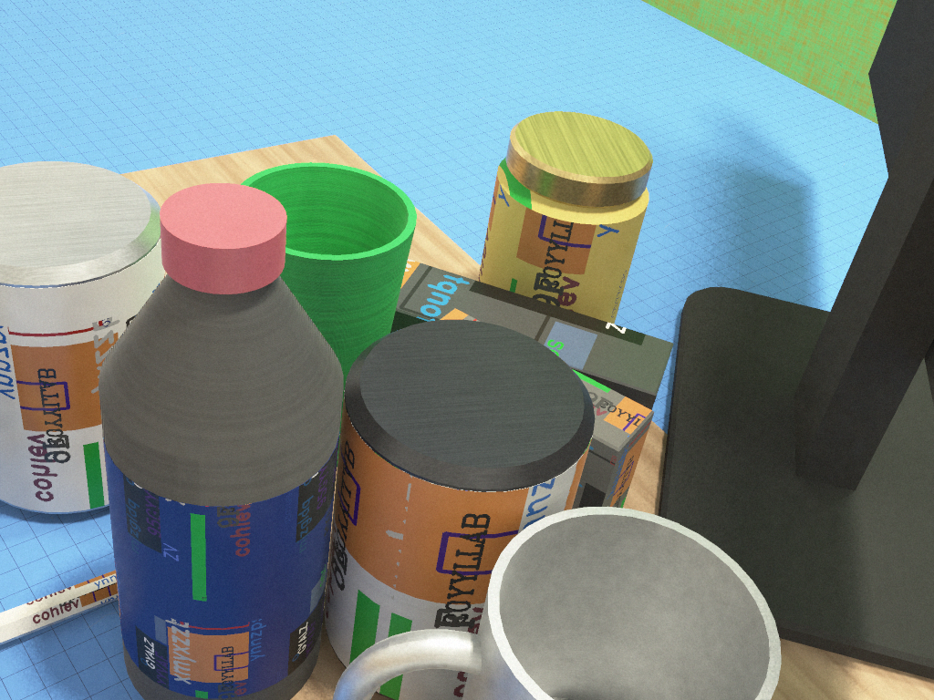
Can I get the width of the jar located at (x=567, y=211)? 65 millimeters
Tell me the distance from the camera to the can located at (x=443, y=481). 286 millimeters
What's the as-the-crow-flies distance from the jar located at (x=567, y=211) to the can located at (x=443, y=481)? 194 millimeters
